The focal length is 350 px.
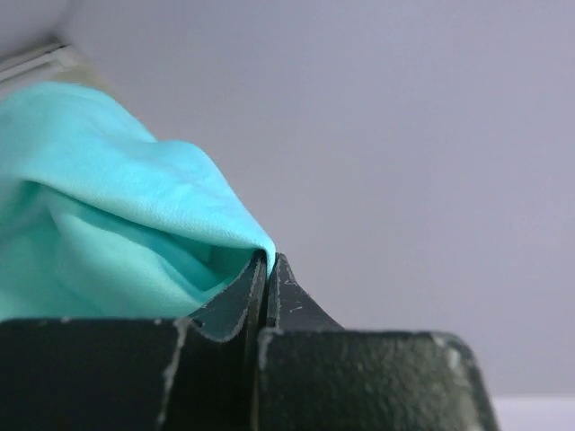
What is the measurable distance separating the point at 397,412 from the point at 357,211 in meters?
0.613

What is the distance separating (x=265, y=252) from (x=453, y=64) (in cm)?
42.7

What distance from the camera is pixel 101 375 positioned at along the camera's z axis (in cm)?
3.1

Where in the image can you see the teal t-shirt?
[117,224]

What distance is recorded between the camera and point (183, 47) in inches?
20.55

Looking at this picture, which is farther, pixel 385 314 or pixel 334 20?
pixel 385 314

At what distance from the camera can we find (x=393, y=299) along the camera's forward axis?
756mm

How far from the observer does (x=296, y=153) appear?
0.586 m

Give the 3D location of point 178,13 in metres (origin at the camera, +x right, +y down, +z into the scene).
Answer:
(-0.153, -0.290, 0.492)

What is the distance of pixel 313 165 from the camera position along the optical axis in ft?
1.951

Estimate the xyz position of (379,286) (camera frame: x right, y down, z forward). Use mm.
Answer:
(197, 146, 742)

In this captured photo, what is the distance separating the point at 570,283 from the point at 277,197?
0.537 metres

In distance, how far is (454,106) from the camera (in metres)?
0.473

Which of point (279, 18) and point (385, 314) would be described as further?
point (385, 314)

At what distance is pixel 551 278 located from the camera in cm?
61.0

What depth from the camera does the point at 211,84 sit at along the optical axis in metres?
0.549

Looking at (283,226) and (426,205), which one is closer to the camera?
(426,205)

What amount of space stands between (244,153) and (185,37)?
0.200m
